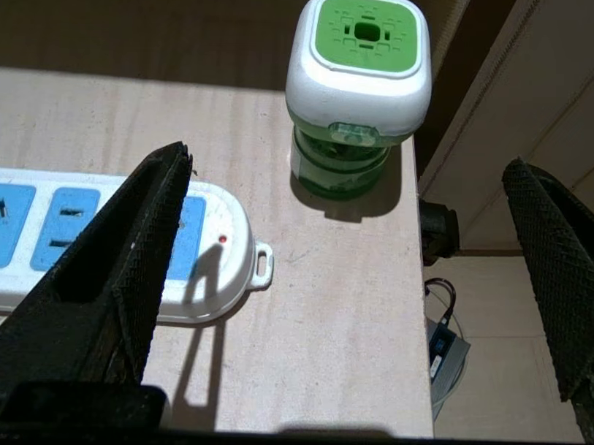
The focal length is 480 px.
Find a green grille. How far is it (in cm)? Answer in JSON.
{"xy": [366, 27], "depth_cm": 17.7}
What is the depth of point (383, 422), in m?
0.181
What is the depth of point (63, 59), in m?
0.275
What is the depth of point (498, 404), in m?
0.905
